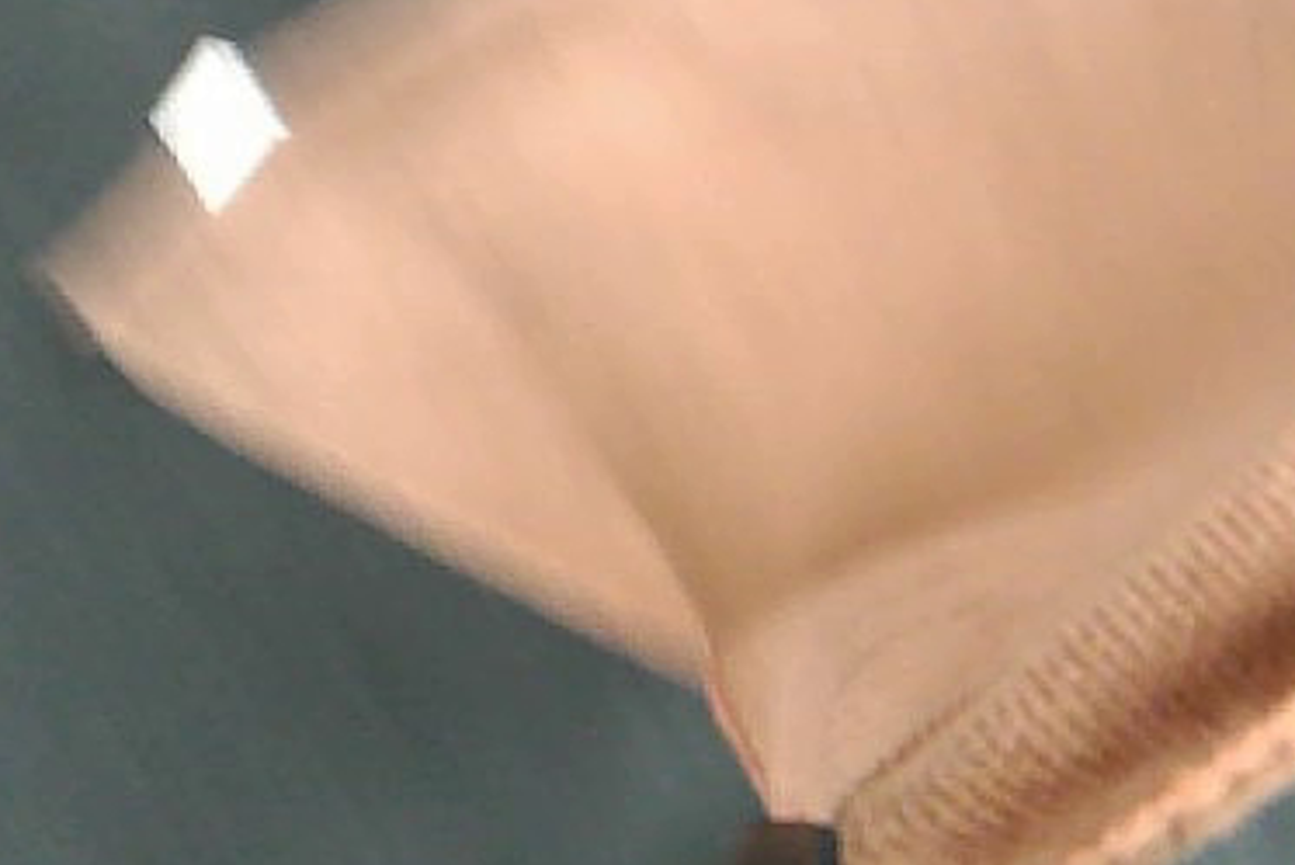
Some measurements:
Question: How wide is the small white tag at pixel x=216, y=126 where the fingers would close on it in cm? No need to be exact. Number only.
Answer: 3

